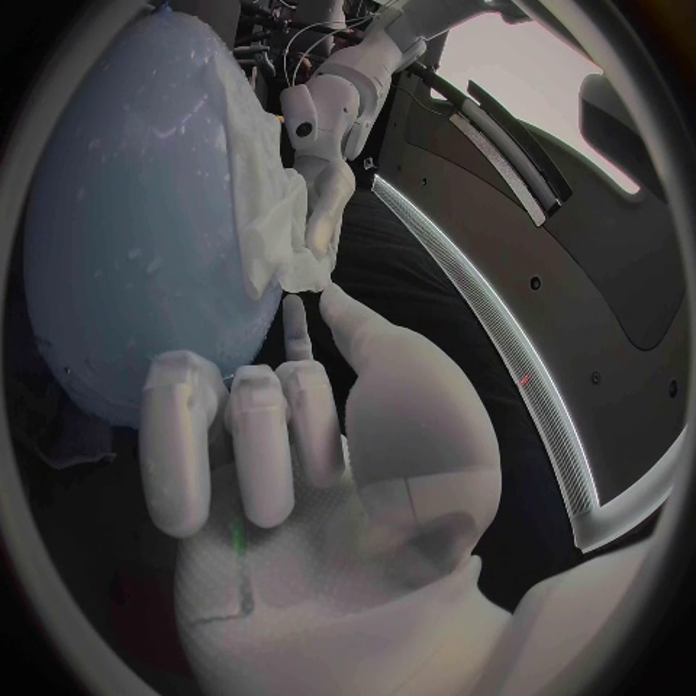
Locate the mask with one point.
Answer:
(270, 218)

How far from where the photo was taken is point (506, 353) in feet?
3.74

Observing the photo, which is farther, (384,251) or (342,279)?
(384,251)

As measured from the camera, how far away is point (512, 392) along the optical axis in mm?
1063

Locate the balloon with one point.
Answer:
[131,218]

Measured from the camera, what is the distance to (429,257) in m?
1.67

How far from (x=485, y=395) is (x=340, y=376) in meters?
0.89

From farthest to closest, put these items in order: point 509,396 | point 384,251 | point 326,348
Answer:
point 384,251 > point 509,396 > point 326,348

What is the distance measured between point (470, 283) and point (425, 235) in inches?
24.79

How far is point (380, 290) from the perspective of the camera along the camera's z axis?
112.5 centimetres

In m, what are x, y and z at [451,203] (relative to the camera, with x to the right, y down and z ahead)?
(0.963, -1.015, 1.398)

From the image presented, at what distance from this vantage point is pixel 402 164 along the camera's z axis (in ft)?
6.00

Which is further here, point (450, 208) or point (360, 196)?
point (360, 196)

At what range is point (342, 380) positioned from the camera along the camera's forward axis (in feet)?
2.43

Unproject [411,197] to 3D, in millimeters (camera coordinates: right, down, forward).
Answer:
(740, -1292, 1813)

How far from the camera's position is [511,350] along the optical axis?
3.642 feet

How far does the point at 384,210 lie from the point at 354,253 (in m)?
1.11

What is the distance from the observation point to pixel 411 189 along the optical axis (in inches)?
70.34

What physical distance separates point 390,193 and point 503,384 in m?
2.06
